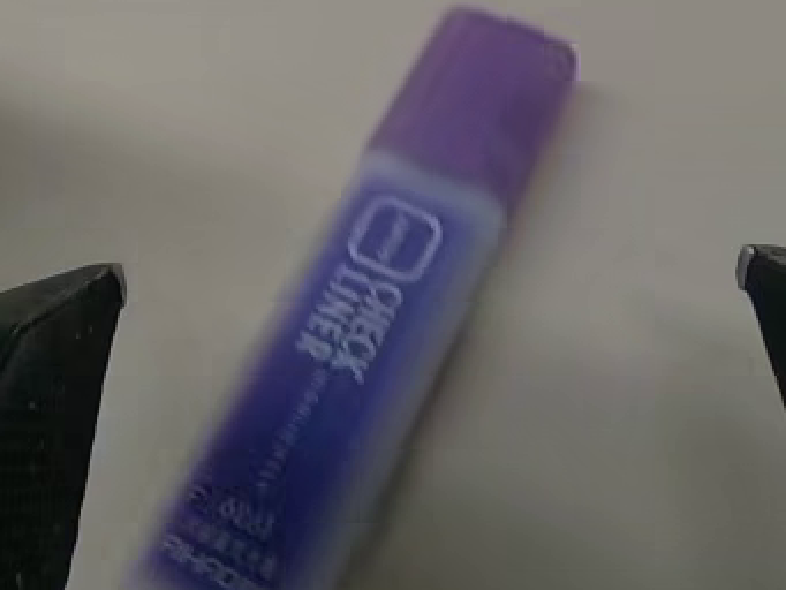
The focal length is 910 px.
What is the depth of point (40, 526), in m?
0.076
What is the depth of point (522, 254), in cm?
15.1
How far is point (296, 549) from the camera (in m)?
0.109
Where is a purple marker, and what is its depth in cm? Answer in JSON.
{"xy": [356, 344], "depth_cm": 12.2}
